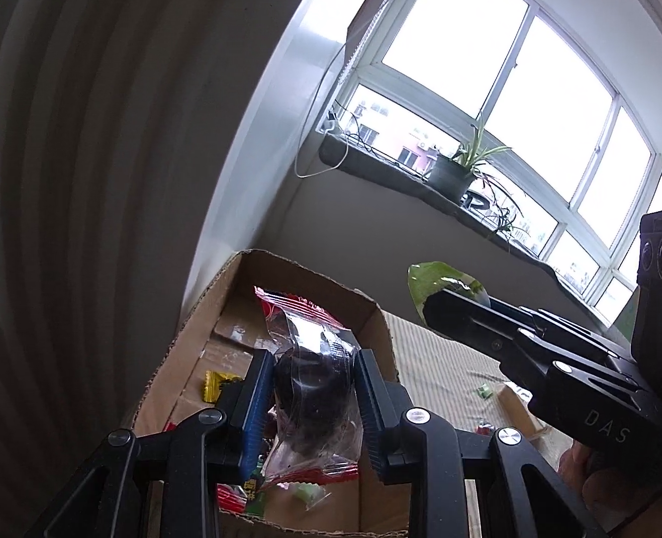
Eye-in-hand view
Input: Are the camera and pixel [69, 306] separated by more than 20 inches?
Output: No
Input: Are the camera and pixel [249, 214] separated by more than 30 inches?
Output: No
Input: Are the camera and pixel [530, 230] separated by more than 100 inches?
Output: No
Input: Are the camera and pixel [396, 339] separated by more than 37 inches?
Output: No
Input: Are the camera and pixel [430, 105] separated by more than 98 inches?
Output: No
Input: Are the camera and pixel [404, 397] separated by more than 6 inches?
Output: No
